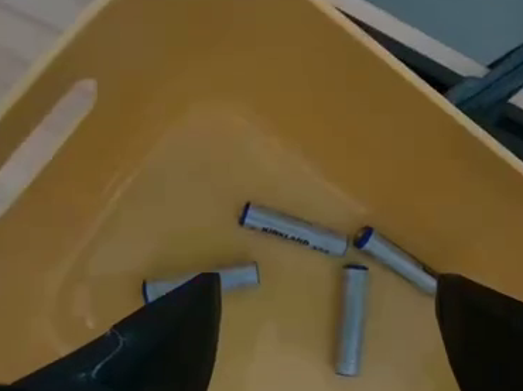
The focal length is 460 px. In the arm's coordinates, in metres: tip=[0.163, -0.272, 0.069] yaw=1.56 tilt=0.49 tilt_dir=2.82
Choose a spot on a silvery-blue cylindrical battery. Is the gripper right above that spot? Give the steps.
Silvery-blue cylindrical battery: at (352, 328)
Spot straight below the gripper: (277, 278)
Gap right in the picture ≈ 0.030 m
Gap up in the picture ≈ -0.020 m
Picture right, in the arm's axes = (cos(yaw), sin(yaw)) = (cos(1.56), sin(1.56)) = (0.011, 1.000)
Picture up, in the arm's axes = (-sin(yaw), cos(yaw)) = (-1.000, 0.011)
Move = gap right * picture right + gap up * picture up = 0.030 * (0.011, 1.000) + (-0.020) * (-1.000, 0.011) = (0.020, 0.030) m
Goal = tip + move = (0.163, -0.272) + (0.020, 0.030) = (0.183, -0.242) m
Length of the move = sqrt(0.020^2 + 0.030^2) = 0.036 m
Lined up (within 0.02 m)? 0.036 >= 0.02, so no
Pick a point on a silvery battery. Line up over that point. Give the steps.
Silvery battery: at (260, 218)
Spot straight below the gripper: (277, 278)
Gap right in the picture ≈ -0.008 m
Gap up in the picture ≈ 0.024 m
Picture right, in the arm's axes = (cos(yaw), sin(yaw)) = (cos(1.56), sin(1.56)) = (0.011, 1.000)
Picture up, in the arm's axes = (-sin(yaw), cos(yaw)) = (-1.000, 0.011)
Move = gap right * picture right + gap up * picture up = -0.008 * (0.011, 1.000) + 0.024 * (-1.000, 0.011) = (-0.024, -0.008) m
Goal = tip + move = (0.163, -0.272) + (-0.024, -0.008) = (0.139, -0.280) m
Length of the move = sqrt((-0.024)^2 + (-0.008)^2) = 0.025 m
Lined up before moving (within 0.02 m)? 0.025 >= 0.02, so no
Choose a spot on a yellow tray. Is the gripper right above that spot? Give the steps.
Yellow tray: at (257, 109)
Spot straight below the gripper: (277, 278)
Gap right in the picture ≈ -0.010 m
Gap up in the picture ≈ 0.067 m
Picture right, in the arm's axes = (cos(yaw), sin(yaw)) = (cos(1.56), sin(1.56)) = (0.011, 1.000)
Picture up, in the arm's axes = (-sin(yaw), cos(yaw)) = (-1.000, 0.011)
Move = gap right * picture right + gap up * picture up = -0.010 * (0.011, 1.000) + 0.067 * (-1.000, 0.011) = (-0.067, -0.009) m
Goal = tip + move = (0.163, -0.272) + (-0.067, -0.009) = (0.096, -0.281) m
Length of the move = sqrt((-0.067)^2 + (-0.009)^2) = 0.068 m
Lined up (within 0.02 m)? 0.068 >= 0.02, so no
